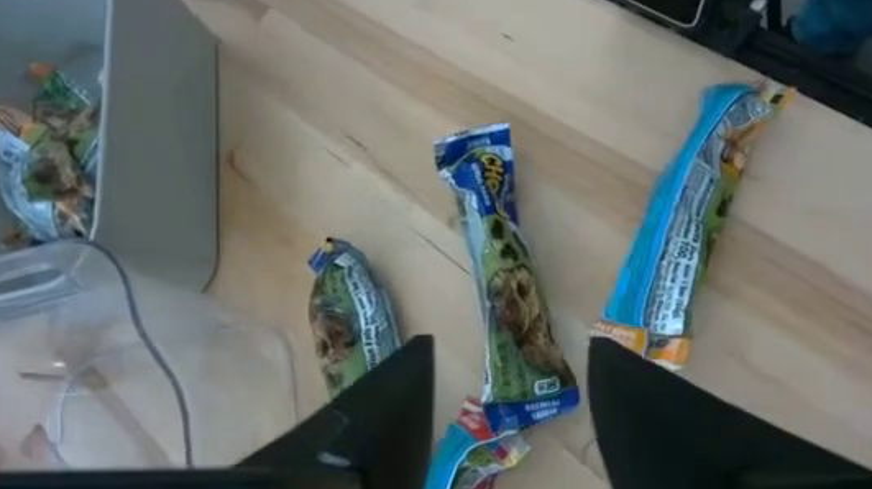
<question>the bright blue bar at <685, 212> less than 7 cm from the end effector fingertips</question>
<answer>nope</answer>
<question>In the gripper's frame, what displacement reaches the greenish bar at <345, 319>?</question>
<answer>6.3 cm left, then 4.9 cm down, then 12.0 cm forward</answer>
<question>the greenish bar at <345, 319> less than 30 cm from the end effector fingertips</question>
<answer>yep</answer>
